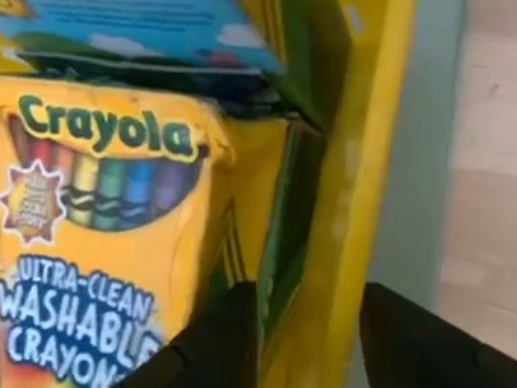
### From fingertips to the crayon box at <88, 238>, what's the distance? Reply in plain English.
My estimate: 5.4 cm.

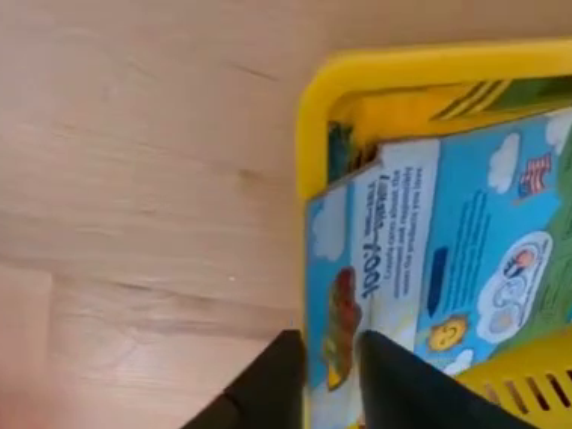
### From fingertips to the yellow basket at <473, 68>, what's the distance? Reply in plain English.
My estimate: 6.2 cm.

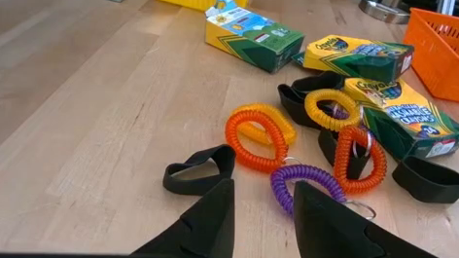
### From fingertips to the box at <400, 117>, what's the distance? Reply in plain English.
My estimate: 27.3 cm.

